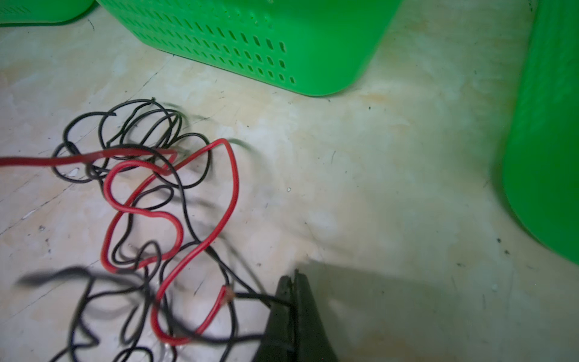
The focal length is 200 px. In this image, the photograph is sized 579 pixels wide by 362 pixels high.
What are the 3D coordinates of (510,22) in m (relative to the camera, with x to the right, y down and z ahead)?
(0.159, -0.105, 0.146)

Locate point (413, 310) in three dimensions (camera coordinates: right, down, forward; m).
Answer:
(0.056, 0.057, 0.093)

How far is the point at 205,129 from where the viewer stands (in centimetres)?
14.2

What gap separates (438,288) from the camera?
0.095m

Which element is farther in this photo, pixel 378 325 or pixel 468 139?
pixel 468 139

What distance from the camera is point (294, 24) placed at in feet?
0.283

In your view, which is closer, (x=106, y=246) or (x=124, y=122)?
(x=106, y=246)

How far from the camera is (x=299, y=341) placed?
0.211 ft

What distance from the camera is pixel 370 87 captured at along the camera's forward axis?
0.456ft

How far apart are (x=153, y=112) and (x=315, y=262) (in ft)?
0.496

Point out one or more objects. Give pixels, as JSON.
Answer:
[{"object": "red cable", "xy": [236, 176]}]

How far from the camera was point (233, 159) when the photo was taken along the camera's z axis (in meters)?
0.125

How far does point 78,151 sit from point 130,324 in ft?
0.395

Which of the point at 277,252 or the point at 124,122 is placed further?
the point at 124,122

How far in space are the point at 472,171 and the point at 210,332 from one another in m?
0.158

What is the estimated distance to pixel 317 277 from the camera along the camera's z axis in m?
0.102

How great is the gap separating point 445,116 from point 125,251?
0.674 feet

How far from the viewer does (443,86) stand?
13.3cm
